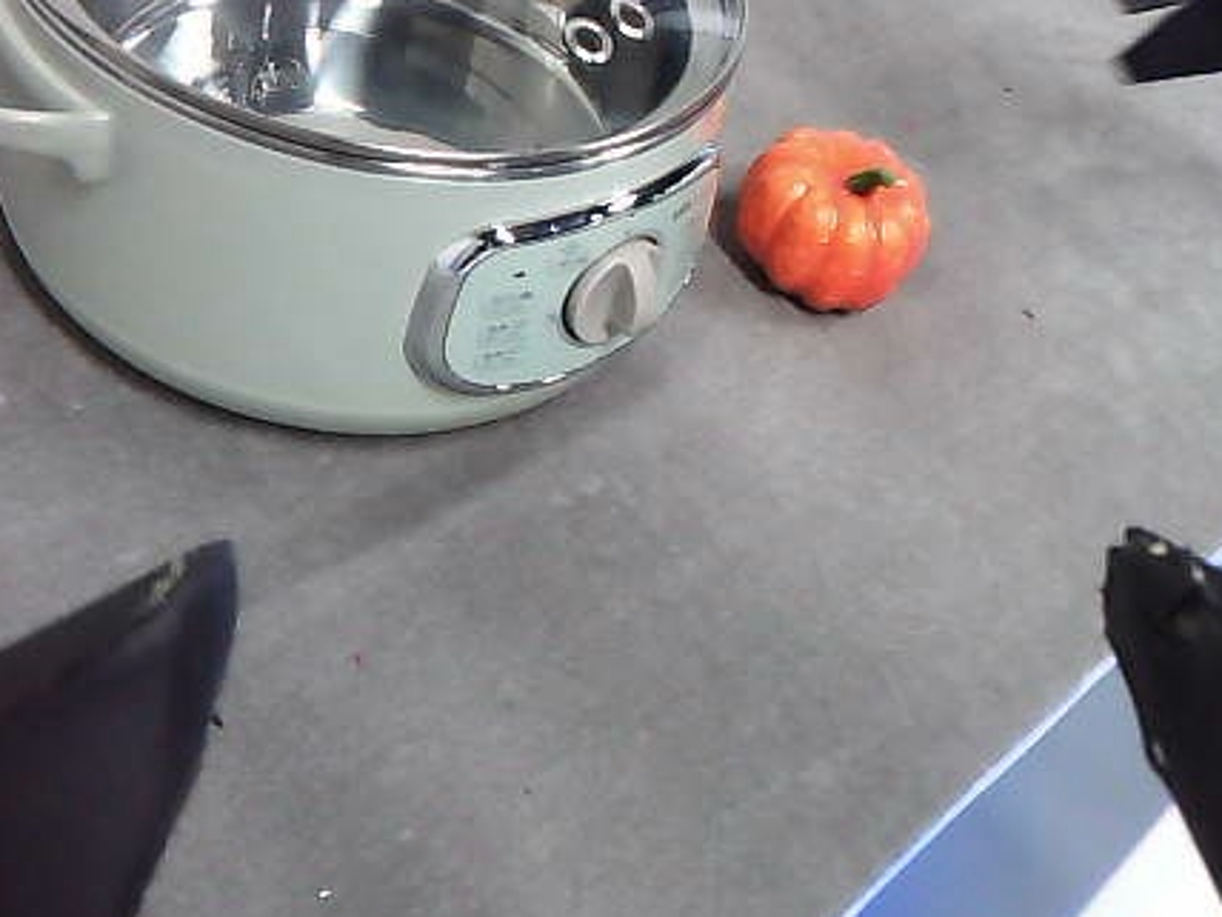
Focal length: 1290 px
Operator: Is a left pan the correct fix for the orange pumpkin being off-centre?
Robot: no
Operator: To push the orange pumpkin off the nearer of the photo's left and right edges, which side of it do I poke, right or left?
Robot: left
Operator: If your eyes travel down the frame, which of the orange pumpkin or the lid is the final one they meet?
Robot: the orange pumpkin
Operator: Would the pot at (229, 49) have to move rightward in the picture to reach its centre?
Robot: yes
